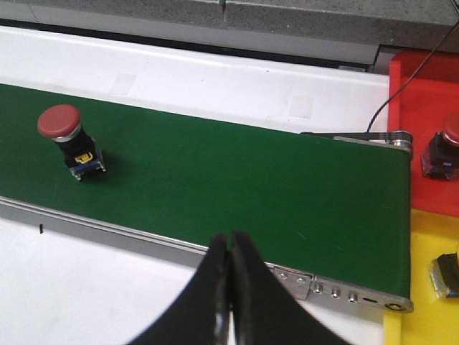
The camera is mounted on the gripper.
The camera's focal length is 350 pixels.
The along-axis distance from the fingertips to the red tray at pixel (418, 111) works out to 0.367 meters.
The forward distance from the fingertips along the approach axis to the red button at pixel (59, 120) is 0.209 meters.
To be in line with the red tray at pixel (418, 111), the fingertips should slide 0.246 meters right.
